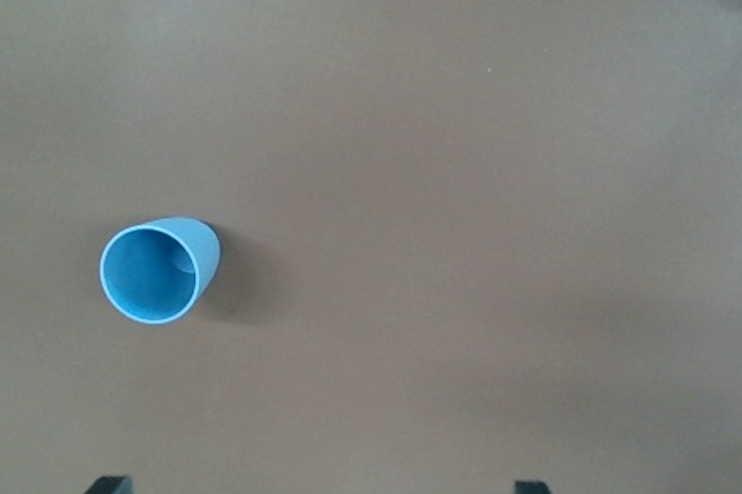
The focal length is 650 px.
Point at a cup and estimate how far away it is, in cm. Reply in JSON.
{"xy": [157, 266], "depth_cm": 57.5}
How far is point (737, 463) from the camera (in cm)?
62.8
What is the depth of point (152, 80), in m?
0.568
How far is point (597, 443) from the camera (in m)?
0.630
